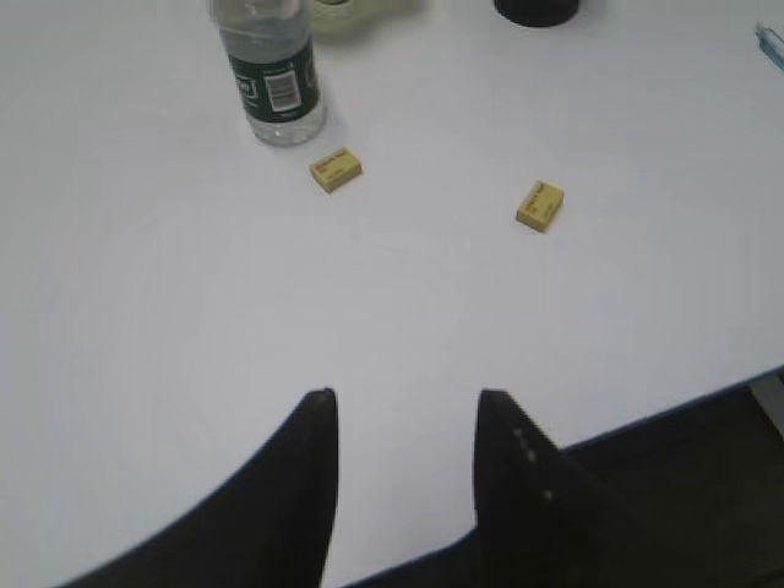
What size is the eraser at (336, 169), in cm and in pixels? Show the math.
True size ≈ 3.4 cm
Endpoints: (317, 181), (357, 157)
Size in the image = sqrt((357 - 317)^2 + (181 - 157)^2) = 47 px
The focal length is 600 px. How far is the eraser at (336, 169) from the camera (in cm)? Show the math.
Distance from the camera = focal length * true size / size in the image = 600 * 3.4 / 47 = 43.4 cm
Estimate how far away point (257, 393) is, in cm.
35.3
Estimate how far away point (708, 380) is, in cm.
35.4
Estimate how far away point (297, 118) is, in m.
0.434
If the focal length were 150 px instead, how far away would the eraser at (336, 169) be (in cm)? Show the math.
Distance from the camera = focal length * true size / size in the image = 150 * 3.4 / 47 = 10.9 cm
